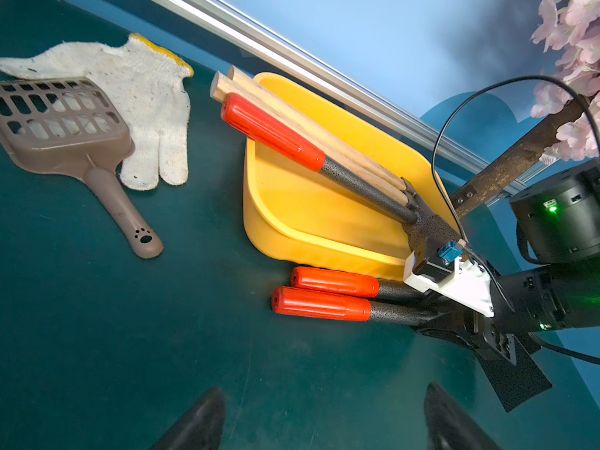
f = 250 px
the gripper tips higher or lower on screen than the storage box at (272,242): lower
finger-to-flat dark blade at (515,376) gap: 27.1 centimetres
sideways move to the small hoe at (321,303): left 0.2 centimetres
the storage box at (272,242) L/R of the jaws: left
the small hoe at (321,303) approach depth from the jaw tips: 14.1 centimetres
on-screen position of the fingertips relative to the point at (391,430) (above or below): above
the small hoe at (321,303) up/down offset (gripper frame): down 7.6 centimetres
